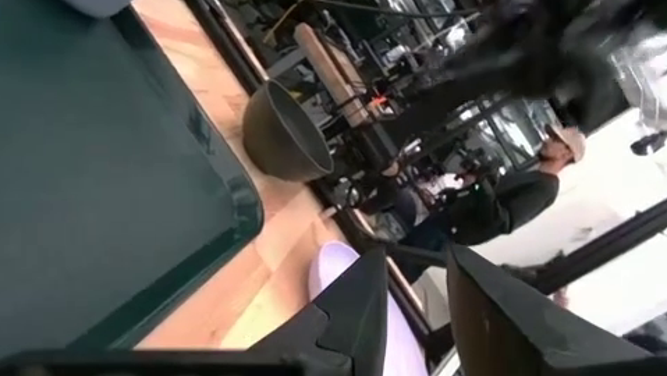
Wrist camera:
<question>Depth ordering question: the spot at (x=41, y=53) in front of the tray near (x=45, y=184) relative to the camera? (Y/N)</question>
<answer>N.</answer>
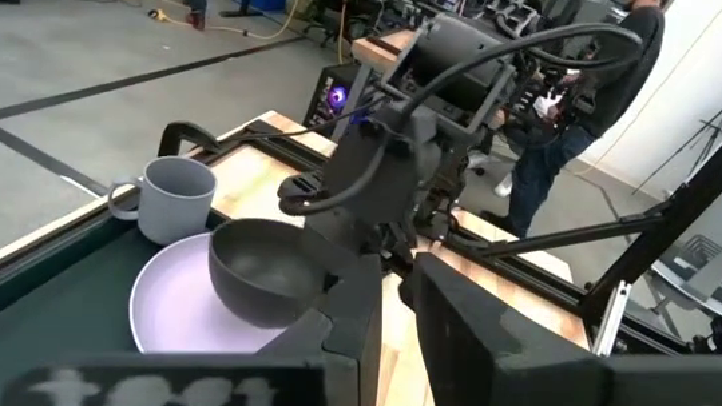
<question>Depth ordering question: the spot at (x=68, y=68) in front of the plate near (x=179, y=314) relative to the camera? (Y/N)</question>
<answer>N.</answer>
